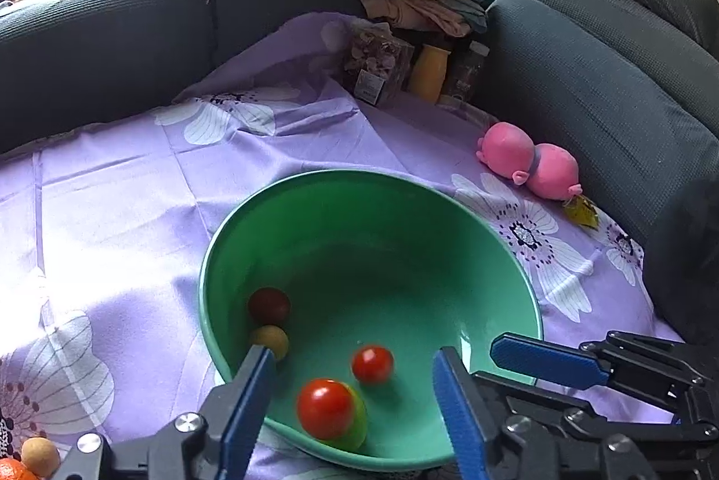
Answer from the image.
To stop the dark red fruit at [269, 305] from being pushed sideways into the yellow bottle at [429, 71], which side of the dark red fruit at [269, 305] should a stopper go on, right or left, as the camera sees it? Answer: Right
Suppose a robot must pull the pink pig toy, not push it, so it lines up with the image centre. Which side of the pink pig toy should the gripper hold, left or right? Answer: Left
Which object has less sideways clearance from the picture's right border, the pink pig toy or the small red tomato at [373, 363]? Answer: The pink pig toy
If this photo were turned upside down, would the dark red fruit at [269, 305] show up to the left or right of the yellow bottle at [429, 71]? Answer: Right
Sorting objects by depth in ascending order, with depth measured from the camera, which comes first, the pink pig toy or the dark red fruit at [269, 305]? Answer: The dark red fruit
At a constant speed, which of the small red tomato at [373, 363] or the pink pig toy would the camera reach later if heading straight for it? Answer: The pink pig toy
